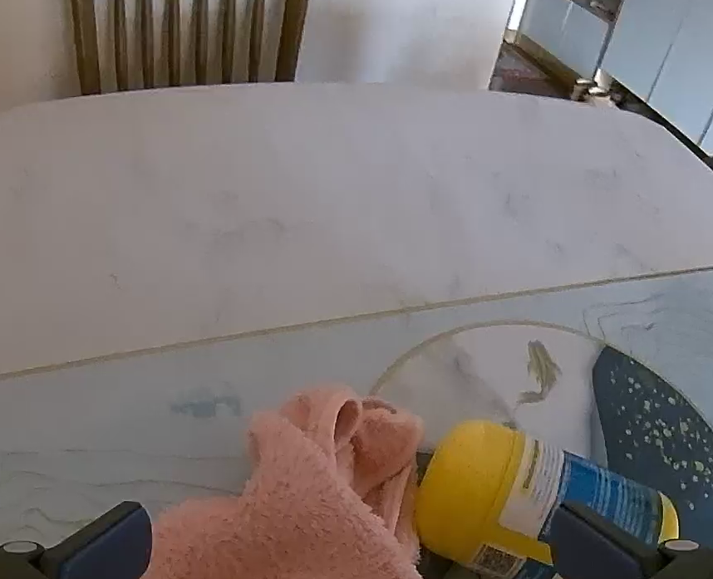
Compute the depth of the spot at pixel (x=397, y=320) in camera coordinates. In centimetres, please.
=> 36.9
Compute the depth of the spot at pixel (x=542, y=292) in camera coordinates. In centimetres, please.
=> 41.3
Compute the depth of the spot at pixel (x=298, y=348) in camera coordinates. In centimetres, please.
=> 33.9
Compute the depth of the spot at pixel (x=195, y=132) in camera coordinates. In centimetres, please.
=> 49.0
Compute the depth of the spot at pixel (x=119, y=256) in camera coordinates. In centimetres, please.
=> 36.9
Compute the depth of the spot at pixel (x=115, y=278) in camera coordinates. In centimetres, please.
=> 35.5
